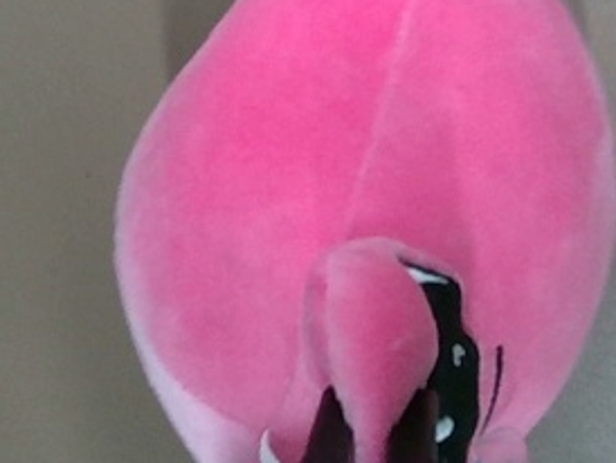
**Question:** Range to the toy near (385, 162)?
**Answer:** 20.0 cm.

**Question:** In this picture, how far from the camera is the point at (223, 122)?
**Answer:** 22.2 cm.

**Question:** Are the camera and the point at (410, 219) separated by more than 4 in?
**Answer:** Yes.

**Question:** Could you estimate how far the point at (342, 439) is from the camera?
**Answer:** 14.7 cm.

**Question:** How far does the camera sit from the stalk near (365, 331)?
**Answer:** 15.4 cm.

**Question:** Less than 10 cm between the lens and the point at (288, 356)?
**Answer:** No.

